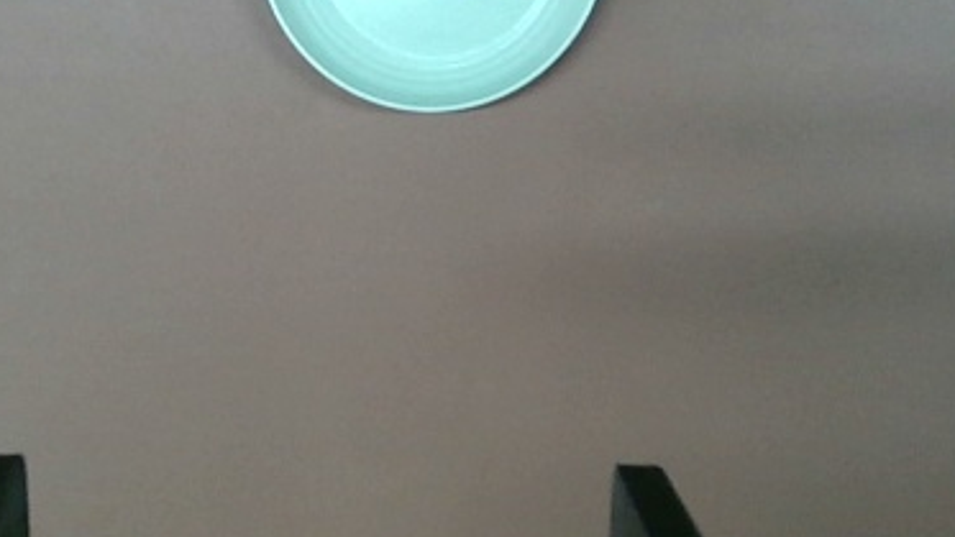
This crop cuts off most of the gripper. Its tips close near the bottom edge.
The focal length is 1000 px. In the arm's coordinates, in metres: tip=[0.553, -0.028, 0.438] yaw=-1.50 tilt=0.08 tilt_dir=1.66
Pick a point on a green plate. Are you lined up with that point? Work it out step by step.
Green plate: at (418, 26)
Where the gripper would land: (423, 175)
Gap right in the image ≈ -0.002 m
Gap up in the image ≈ 0.090 m
Image right, in the arm's axes = (cos(yaw), sin(yaw)) = (cos(-1.50), sin(-1.50)) = (0.071, -0.997)
Image up, in the arm's axes = (-sin(yaw), cos(yaw)) = (0.997, 0.071)
Move = gap right * image right + gap up * image up = -0.002 * (0.071, -0.997) + 0.090 * (0.997, 0.071) = (0.090, 0.008) m
Goal = tip + move = (0.553, -0.028) + (0.090, 0.008) = (0.643, -0.020) m
Distance to move = sqrt(0.090^2 + 0.008^2) = 0.090 m
Lined up (within 0.02 m)? 0.090 >= 0.02, so no
